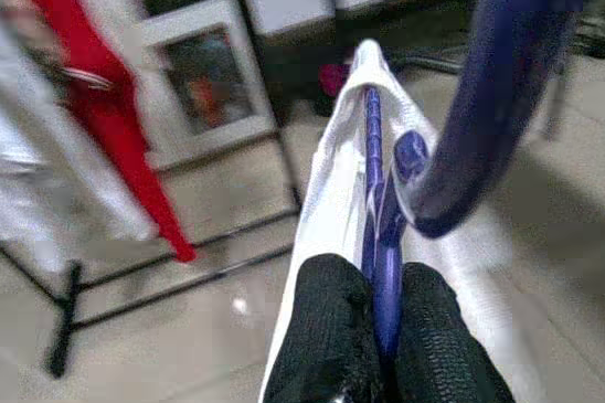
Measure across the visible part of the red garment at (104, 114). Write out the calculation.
Actual size ≈ 9.5 cm
Edge pixels: (83, 125), (133, 100)
Size in the image = √((133 - 83)² + (125 - 100)²) = 56 px
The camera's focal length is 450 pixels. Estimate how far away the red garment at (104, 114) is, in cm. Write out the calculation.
Distance from the camera = focal length × actual size / size in the image = 450 × 9.5 / 56 = 76.3 cm
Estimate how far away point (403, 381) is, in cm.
6.3
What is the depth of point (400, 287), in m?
0.077
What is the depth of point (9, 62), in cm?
68.2
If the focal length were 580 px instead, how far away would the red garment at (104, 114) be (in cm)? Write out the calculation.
Distance from the camera = focal length × actual size / size in the image = 580 × 9.5 / 56 = 98.4 cm
